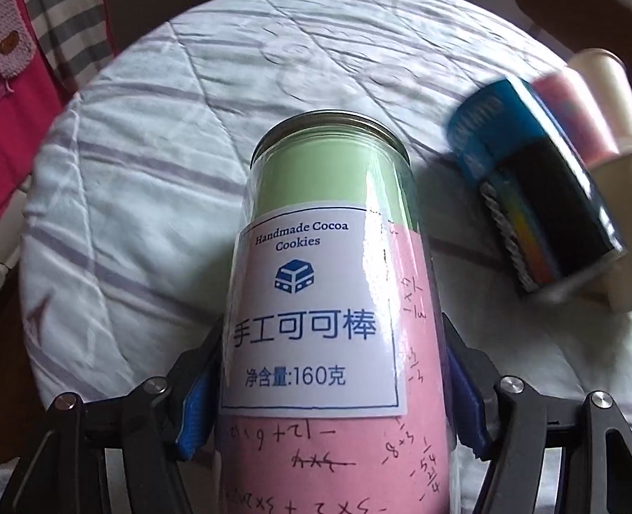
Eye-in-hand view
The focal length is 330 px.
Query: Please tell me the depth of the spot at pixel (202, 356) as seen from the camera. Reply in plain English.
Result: The range from the camera to the spot at pixel (202, 356) is 89 mm.
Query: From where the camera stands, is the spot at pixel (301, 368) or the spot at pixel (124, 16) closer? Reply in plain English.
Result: Looking at the spot at pixel (301, 368) and the spot at pixel (124, 16), what sits nearer the lens is the spot at pixel (301, 368).
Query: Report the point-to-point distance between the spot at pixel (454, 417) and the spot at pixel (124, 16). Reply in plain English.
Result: The vector from the spot at pixel (454, 417) to the spot at pixel (124, 16) has a length of 1279 mm.
